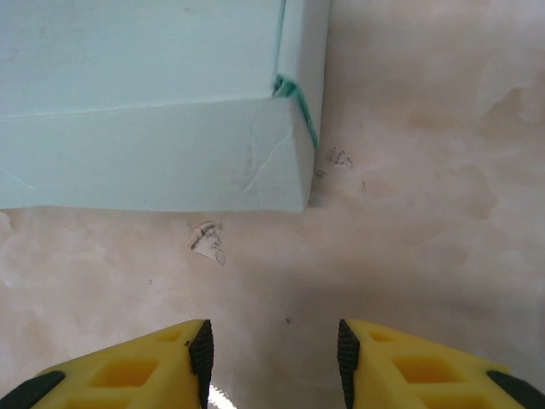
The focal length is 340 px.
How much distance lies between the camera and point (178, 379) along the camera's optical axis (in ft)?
0.215

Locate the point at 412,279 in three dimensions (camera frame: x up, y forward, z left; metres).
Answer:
(-0.023, 0.103, -0.043)

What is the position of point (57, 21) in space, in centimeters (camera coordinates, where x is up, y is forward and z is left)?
(6.4, 11.7, 7.5)

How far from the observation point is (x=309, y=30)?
3.69 inches

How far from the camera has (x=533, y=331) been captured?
0.091 metres

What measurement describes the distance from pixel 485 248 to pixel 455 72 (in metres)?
0.061

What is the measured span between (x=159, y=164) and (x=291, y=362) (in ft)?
0.252

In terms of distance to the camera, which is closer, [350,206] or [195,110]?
[195,110]

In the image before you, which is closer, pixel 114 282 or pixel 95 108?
pixel 95 108

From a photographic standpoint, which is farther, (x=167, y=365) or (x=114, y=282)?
(x=114, y=282)

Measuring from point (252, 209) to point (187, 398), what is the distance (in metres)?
0.065

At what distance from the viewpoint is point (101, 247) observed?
141 mm

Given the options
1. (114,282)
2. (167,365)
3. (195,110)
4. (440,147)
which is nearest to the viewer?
(167,365)

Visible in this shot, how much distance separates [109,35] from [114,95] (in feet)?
0.079

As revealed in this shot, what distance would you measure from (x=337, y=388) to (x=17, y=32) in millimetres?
164

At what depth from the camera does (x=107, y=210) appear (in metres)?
0.145

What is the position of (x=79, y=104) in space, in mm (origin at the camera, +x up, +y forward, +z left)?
(30, 101, 58)

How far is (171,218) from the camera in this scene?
0.134 metres

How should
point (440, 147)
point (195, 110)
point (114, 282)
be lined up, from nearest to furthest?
1. point (195, 110)
2. point (440, 147)
3. point (114, 282)

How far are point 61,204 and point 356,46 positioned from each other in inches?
5.35

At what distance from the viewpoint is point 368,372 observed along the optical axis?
0.217ft

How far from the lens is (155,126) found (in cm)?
9.7

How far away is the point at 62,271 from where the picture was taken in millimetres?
143
